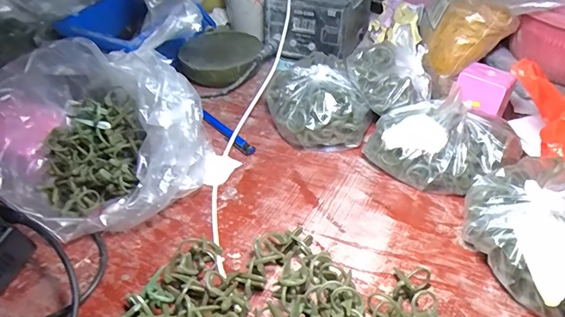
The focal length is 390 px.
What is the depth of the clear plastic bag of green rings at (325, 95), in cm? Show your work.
Opposite edges: (301, 59), (352, 148)
True span: about 11.5 cm
Span in the image = sqrt((352 - 301)^2 + (148 - 59)^2) = 103 px
Depth = focal length * true span / span in the image = 390 * 11.5 / 103 = 43.5 cm
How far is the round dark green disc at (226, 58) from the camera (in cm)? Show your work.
Opposite edges: (178, 56), (263, 47)
True span: about 11.5 cm
Span in the image = sqrt((263 - 178)^2 + (56 - 47)^2) = 85 px
Depth = focal length * true span / span in the image = 390 * 11.5 / 85 = 52.8 cm
